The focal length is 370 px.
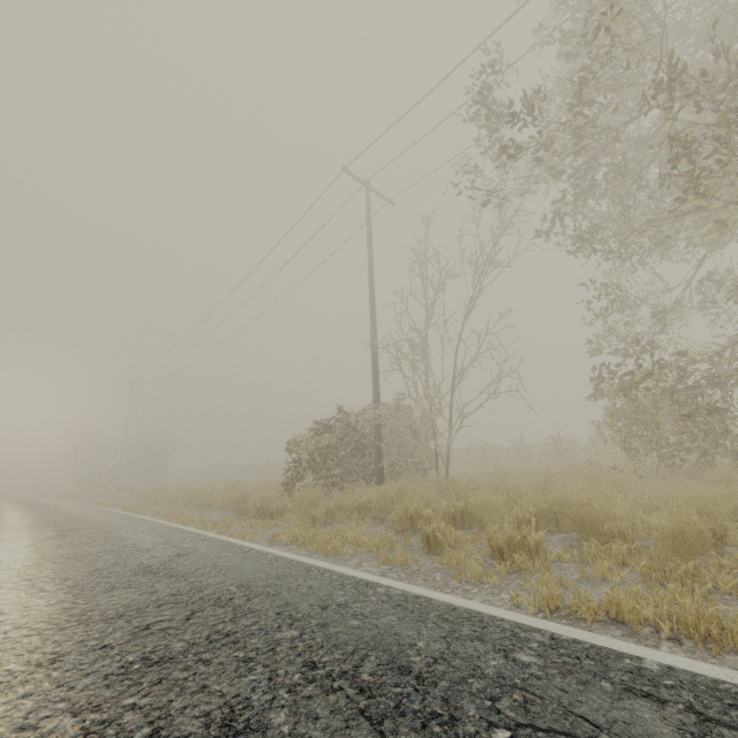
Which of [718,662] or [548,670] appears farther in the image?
[718,662]

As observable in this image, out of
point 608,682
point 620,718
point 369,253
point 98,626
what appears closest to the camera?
point 620,718

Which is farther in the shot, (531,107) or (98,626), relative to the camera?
(531,107)

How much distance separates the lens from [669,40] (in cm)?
878

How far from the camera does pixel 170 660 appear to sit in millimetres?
2049

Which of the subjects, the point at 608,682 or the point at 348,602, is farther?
the point at 348,602

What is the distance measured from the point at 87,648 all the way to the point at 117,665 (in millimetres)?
411

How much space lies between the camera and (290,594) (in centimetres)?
305

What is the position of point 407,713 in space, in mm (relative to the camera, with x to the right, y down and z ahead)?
(159, 1413, 1515)

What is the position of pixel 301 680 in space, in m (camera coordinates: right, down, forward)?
(-0.33, 1.51, 1.79)

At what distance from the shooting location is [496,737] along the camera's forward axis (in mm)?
1358

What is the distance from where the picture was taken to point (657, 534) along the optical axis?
10.8 feet

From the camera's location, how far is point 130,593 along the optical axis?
329 cm

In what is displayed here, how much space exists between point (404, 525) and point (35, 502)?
2573 cm

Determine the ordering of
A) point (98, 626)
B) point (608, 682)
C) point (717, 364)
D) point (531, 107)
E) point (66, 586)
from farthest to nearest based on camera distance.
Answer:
point (717, 364) > point (531, 107) > point (66, 586) > point (98, 626) > point (608, 682)

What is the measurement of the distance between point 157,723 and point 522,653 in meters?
1.75

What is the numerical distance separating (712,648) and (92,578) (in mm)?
5212

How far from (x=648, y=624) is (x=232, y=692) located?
8.84 feet

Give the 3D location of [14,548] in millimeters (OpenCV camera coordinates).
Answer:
(-5751, 2908, 5984)

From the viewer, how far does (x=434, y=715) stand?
149 cm

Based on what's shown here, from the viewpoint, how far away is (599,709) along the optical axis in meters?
1.49

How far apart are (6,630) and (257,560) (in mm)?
2161

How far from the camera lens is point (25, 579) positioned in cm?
397
